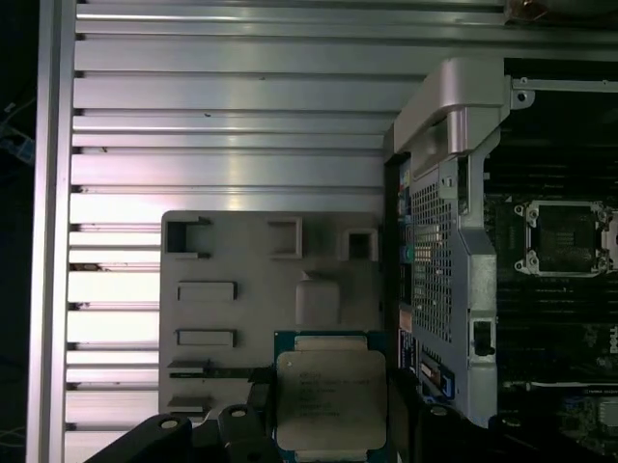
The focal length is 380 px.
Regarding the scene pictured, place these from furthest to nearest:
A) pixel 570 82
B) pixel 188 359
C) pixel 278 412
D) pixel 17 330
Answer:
pixel 17 330 → pixel 188 359 → pixel 570 82 → pixel 278 412

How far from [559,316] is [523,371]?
0.214 ft

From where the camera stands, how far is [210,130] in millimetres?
392

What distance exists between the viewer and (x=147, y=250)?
1.266ft

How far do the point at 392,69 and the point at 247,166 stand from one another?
18.2 centimetres

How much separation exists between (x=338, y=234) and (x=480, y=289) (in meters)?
0.181

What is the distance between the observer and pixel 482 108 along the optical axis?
0.228m

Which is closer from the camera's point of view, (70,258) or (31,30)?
(70,258)

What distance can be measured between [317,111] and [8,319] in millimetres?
1282

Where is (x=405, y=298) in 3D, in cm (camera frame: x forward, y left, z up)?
(35.3, -8.9, -5.8)

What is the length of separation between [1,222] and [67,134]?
1064mm

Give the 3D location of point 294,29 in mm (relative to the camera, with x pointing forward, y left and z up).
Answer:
(399, 15, 218)

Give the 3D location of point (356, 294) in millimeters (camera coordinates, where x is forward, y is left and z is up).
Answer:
(383, -48, -59)

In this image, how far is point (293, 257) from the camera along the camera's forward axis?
344 mm

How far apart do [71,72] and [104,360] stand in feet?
0.973

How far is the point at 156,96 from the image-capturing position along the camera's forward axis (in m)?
0.392

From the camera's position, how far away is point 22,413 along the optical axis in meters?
1.169

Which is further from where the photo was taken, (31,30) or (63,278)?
(31,30)

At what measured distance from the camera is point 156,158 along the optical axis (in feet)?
1.277

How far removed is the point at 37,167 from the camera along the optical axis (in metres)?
0.385

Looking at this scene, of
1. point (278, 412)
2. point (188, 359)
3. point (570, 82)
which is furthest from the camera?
point (188, 359)

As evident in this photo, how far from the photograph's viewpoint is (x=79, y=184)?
388mm
